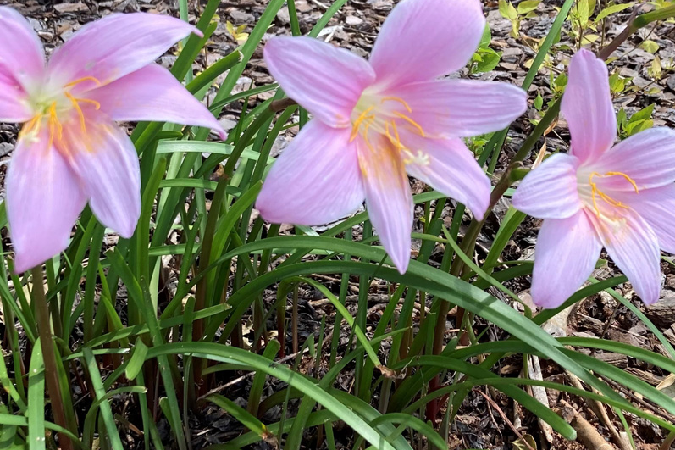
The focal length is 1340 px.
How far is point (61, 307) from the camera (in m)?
0.465
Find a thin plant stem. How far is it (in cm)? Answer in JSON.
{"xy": [55, 382], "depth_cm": 41.3}
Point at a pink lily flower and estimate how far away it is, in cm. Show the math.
Location: (386, 120)
Opposite edges: (283, 222), (484, 17)
Span in the image = sqrt((484 - 283)^2 + (222 - 17)^2) = 287 px
Actual span: about 7.8 cm
Depth = focal length * actual span / span in the image = 1340 * 7.8 / 287 = 36.4 cm
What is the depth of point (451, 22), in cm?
36.5
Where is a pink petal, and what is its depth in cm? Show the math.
Location: (114, 48)
Opposite edges: (48, 72), (184, 22)
Span in the image = sqrt((184 - 48)^2 + (72 - 22)^2) = 145 px
Actual span: about 3.8 cm
Depth = focal length * actual span / span in the image = 1340 * 3.8 / 145 = 35.1 cm
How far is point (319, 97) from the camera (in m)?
0.360
